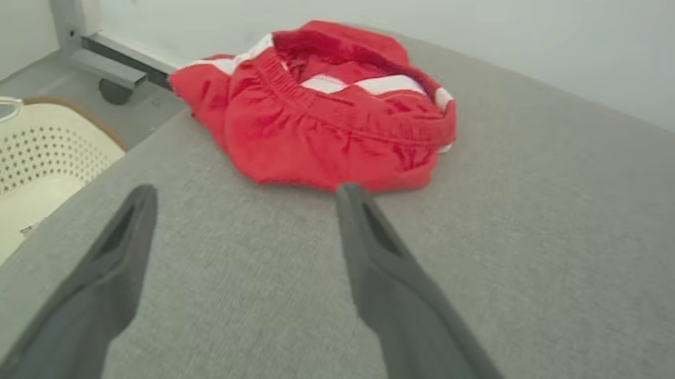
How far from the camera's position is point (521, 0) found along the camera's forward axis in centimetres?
59.3

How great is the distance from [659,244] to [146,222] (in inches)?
12.99

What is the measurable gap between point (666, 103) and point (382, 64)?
412 millimetres

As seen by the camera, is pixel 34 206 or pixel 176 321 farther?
pixel 34 206

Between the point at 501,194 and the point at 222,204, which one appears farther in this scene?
the point at 501,194

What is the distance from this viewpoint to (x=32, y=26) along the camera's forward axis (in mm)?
717

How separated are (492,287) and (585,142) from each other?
7.48 inches

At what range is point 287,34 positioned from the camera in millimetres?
361

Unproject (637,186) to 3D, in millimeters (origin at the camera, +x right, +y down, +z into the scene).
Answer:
(211, -2, 360)

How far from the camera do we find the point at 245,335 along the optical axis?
8.78 inches

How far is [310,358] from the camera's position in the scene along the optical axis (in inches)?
8.72

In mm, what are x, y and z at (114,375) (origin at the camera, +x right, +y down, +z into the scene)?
(-108, 92, 199)

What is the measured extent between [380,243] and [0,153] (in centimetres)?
71.7

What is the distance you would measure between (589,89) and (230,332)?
58.0 cm

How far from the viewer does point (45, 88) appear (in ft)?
2.607

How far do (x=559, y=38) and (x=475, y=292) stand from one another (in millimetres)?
462

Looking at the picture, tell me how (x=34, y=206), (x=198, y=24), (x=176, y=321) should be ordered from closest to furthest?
(x=176, y=321) < (x=34, y=206) < (x=198, y=24)

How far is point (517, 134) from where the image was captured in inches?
15.03

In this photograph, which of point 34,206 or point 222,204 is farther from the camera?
point 34,206

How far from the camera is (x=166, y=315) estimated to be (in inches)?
8.75

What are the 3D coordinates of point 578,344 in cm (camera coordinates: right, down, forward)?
(12.1, 8.0, 25.3)

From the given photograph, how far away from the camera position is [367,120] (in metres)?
0.303

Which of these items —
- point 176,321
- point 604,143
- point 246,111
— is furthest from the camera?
point 604,143
